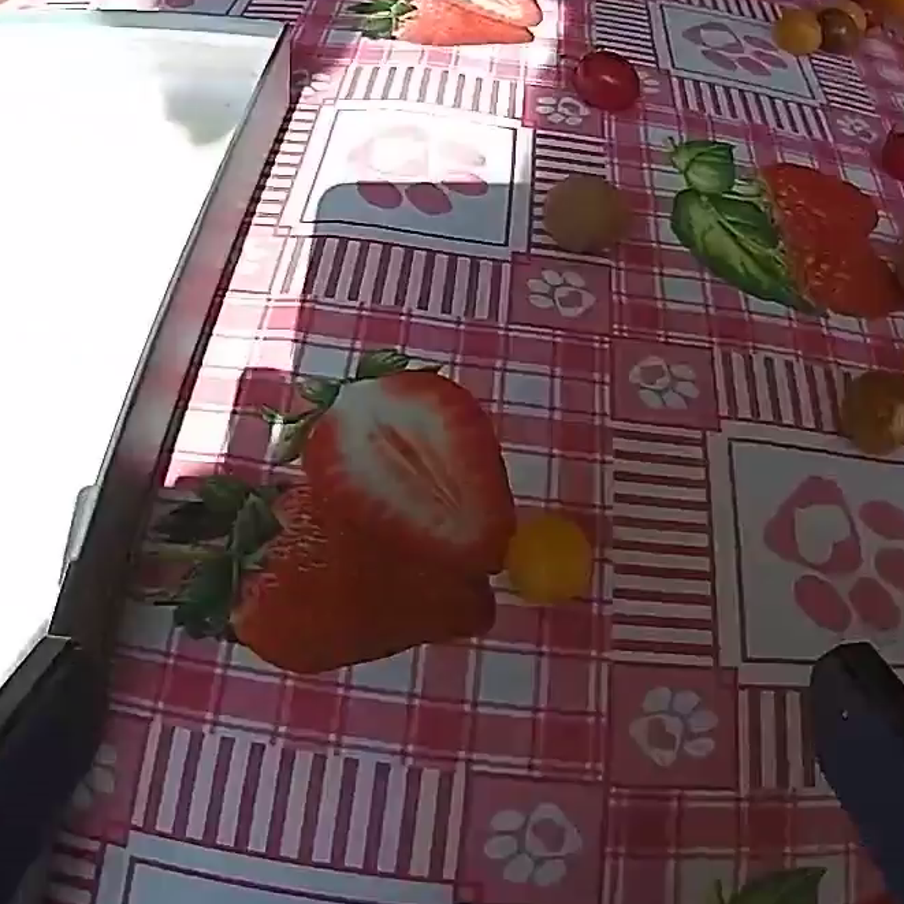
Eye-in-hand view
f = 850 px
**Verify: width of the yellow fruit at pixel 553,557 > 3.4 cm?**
Nope

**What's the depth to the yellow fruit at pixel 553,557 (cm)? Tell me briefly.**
18.0 cm.

